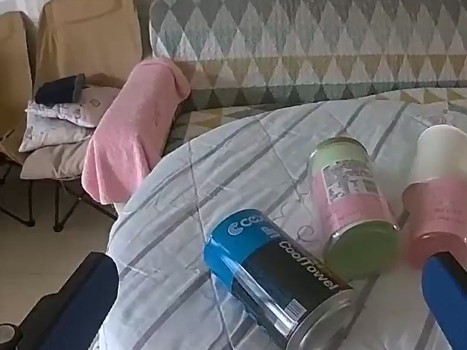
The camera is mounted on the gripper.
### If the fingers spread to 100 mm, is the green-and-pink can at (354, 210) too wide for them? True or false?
False.

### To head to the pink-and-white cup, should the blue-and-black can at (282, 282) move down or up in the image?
Up.

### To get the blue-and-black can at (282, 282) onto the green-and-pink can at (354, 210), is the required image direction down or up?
Up.

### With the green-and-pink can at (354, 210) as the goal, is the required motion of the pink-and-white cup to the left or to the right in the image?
Left.

